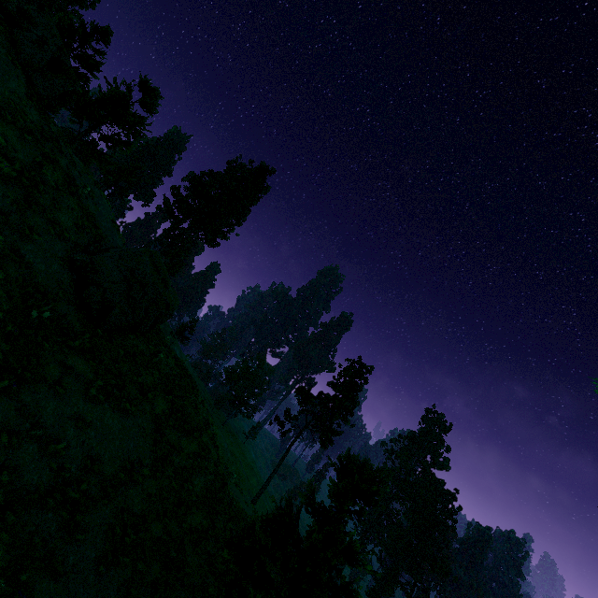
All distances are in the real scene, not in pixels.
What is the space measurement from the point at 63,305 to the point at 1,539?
7111mm

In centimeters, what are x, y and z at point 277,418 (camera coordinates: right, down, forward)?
(-308, 1668, 4188)

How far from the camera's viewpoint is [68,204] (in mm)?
12664

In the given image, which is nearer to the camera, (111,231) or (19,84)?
(19,84)

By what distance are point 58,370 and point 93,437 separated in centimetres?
244

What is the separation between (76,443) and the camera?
9.00 m

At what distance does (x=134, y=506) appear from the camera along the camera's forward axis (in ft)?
34.3

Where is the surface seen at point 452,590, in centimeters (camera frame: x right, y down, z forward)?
(4100, 7763, 7975)

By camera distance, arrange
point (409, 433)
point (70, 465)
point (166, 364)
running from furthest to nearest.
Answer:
point (409, 433) → point (166, 364) → point (70, 465)

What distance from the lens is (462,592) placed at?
79.0m

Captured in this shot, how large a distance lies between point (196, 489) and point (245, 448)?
50252mm

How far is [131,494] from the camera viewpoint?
34.5 feet

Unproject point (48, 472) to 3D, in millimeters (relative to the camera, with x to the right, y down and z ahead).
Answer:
(-6719, 4642, 8008)

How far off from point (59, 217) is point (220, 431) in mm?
42045

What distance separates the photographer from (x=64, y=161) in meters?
14.0

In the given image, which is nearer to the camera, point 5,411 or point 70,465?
point 5,411

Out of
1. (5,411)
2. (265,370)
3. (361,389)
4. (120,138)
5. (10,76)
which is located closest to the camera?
(5,411)

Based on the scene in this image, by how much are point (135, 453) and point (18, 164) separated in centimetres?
1085

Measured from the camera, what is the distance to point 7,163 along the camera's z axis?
9641 millimetres

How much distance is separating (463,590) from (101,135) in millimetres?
121636

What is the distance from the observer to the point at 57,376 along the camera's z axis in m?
9.22

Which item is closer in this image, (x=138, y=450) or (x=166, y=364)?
(x=138, y=450)

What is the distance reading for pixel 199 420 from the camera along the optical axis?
16125 millimetres
